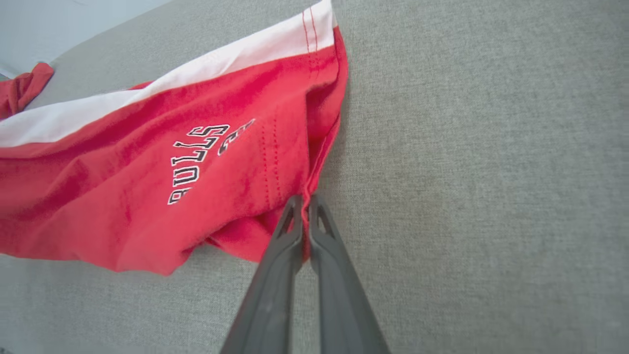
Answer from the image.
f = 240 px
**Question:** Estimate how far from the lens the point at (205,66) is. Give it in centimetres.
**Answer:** 15cm

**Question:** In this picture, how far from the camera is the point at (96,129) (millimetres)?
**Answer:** 162mm

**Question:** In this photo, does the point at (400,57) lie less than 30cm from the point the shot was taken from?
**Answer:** yes

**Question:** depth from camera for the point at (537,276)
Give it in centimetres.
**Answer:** 10cm

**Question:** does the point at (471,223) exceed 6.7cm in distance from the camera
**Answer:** yes

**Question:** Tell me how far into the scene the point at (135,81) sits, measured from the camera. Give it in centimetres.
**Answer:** 24cm

